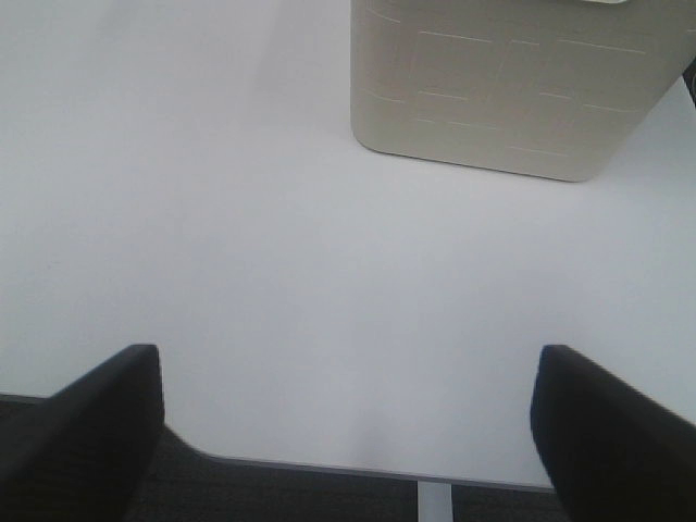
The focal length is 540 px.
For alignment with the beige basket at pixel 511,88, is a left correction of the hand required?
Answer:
No.
